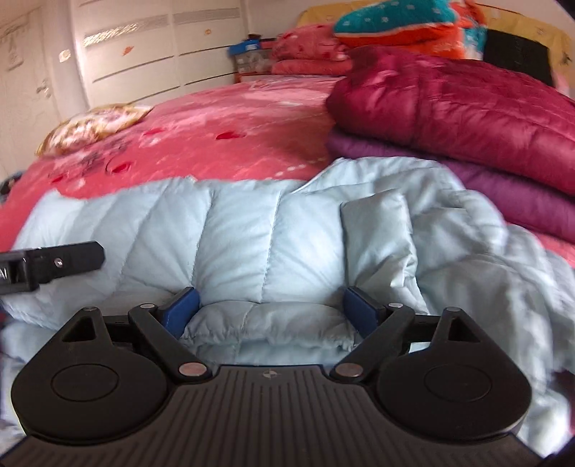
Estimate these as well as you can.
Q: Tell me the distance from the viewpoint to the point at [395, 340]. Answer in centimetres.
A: 6.9
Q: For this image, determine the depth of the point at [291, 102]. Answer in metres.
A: 0.629
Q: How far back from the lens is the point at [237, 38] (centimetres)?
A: 207.7
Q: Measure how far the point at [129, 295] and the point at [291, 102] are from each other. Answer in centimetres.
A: 62.5
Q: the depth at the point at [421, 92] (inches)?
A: 6.1
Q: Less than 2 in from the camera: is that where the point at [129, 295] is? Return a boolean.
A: false
